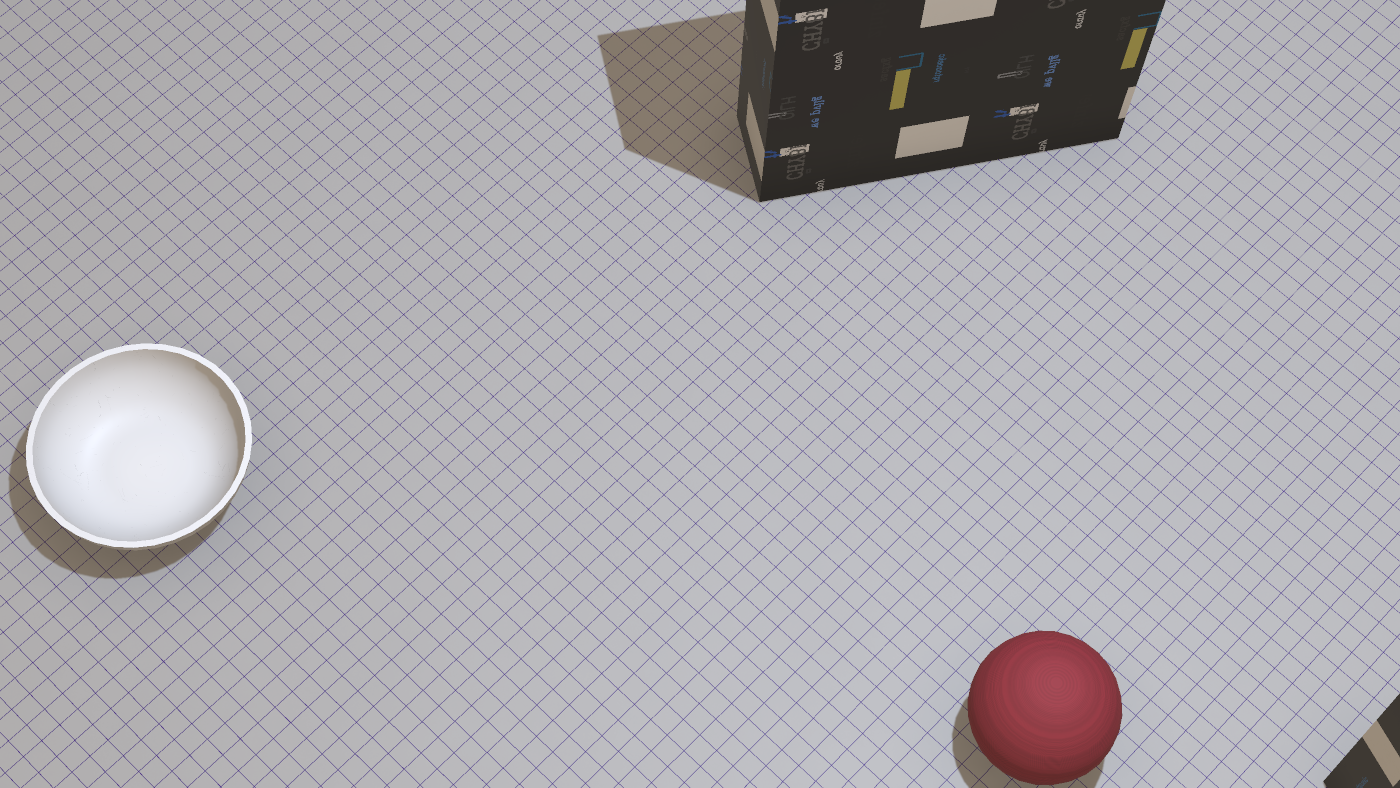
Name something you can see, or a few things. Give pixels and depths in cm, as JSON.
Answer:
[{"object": "bowl", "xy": [139, 446], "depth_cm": 119.6}]

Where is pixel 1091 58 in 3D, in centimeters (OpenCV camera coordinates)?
(18.7, -16.0, 121.1)

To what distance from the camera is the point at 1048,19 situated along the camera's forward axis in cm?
117.0

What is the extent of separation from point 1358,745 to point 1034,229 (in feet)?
1.027

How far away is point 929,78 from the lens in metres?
1.194

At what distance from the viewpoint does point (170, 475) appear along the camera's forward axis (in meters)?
1.190

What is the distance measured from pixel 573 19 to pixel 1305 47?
0.381 m

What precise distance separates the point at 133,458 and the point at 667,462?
252 millimetres

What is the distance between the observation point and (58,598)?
45.91 inches

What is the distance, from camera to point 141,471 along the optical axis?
1.190 meters

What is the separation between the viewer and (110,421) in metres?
1.199

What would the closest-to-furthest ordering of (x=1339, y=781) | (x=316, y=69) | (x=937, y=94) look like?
(x=1339, y=781) → (x=937, y=94) → (x=316, y=69)

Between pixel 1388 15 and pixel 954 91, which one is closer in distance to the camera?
pixel 954 91

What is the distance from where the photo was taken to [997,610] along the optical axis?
1178mm

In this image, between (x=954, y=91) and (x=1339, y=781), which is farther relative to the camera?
(x=954, y=91)

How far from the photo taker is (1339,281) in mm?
1258

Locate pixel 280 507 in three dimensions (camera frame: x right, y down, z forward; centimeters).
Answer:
(-19.7, 5.3, 118.9)

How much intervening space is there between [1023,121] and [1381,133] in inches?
7.63
